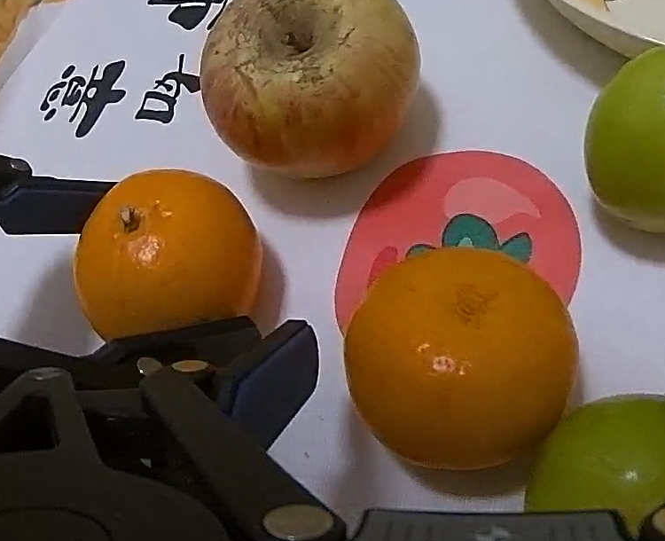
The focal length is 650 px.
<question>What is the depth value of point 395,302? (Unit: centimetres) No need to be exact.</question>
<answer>Around 16 cm.</answer>
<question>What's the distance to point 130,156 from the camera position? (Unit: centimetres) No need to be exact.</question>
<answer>That's 27 cm.</answer>
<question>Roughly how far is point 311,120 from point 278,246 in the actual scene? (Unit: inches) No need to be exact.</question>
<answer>About 2 in, straight-line.</answer>
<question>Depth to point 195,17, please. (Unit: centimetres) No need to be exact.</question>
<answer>31 cm, roughly.</answer>
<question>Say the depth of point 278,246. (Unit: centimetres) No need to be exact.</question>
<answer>23 cm.</answer>
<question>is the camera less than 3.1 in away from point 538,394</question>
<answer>no</answer>
